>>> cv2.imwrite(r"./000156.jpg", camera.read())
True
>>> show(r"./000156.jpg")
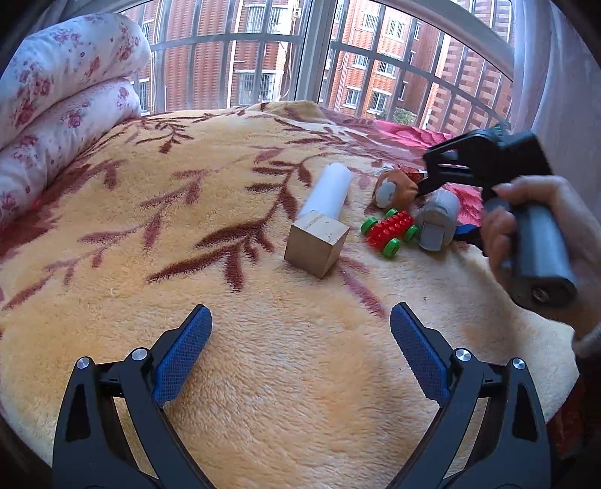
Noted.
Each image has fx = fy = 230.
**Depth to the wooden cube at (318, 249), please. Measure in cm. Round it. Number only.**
16

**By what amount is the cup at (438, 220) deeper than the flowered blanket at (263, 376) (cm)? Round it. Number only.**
11

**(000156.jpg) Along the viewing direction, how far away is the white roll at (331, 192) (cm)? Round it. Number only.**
23

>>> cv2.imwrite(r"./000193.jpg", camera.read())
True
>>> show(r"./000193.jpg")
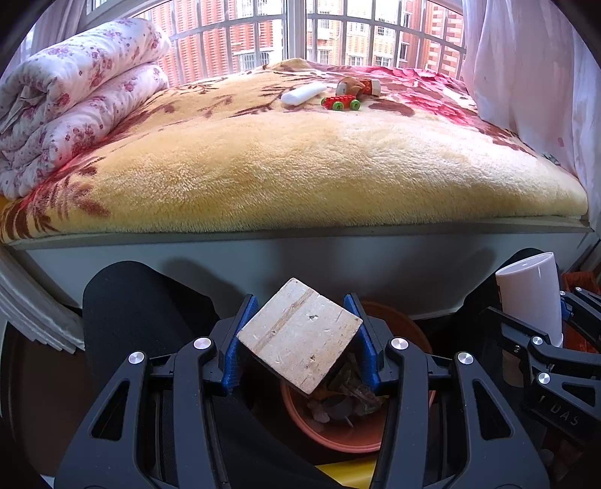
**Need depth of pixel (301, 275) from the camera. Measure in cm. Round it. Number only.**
31

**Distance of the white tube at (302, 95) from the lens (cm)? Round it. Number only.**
33

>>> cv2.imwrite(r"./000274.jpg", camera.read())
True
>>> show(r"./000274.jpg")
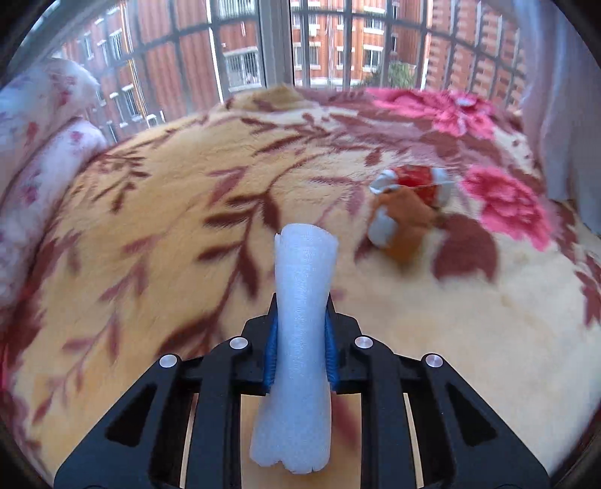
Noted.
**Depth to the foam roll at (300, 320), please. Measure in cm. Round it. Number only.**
9

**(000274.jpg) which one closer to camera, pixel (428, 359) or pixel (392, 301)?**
pixel (428, 359)

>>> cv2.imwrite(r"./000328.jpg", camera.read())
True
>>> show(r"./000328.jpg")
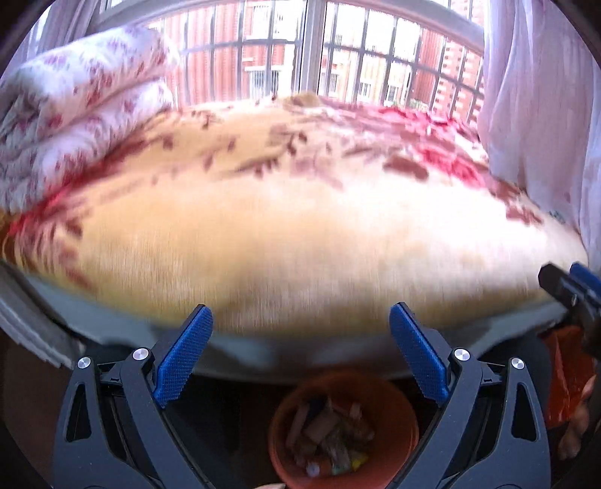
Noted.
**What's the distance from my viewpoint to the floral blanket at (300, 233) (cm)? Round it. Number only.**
19

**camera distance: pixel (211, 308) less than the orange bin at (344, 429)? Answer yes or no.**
yes

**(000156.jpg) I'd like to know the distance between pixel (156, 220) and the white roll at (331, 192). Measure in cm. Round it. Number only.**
17

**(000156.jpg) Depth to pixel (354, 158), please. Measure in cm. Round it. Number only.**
36

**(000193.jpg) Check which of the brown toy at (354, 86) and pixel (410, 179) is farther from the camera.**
brown toy at (354, 86)

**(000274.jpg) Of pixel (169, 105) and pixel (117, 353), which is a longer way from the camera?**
pixel (169, 105)

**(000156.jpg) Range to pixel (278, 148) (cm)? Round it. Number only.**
33

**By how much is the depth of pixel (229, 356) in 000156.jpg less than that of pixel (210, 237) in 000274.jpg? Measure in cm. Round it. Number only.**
9

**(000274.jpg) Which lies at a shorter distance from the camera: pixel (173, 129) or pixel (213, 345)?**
pixel (213, 345)

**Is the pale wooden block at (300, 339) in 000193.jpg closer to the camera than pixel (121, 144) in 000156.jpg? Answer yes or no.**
yes

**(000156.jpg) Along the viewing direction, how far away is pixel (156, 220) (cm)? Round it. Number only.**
18

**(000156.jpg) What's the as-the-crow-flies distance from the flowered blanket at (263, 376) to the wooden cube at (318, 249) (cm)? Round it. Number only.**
9

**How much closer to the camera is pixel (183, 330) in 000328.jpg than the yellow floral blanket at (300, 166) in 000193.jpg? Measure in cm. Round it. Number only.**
9

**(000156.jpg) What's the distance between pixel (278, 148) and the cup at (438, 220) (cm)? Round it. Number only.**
25

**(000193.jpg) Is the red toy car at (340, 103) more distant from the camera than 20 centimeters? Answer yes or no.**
yes

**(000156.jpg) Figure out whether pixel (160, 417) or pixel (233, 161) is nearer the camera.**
pixel (160, 417)

